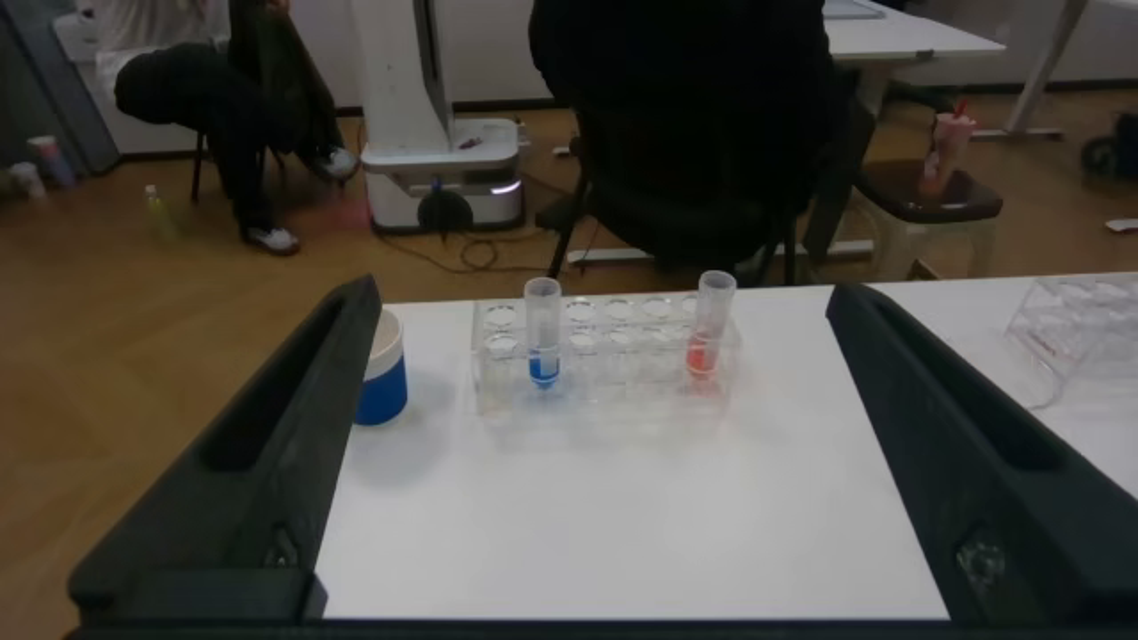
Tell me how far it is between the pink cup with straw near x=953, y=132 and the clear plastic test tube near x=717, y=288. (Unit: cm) 117.9 cm or so.
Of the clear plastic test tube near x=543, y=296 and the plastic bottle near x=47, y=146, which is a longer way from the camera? The plastic bottle is deeper.
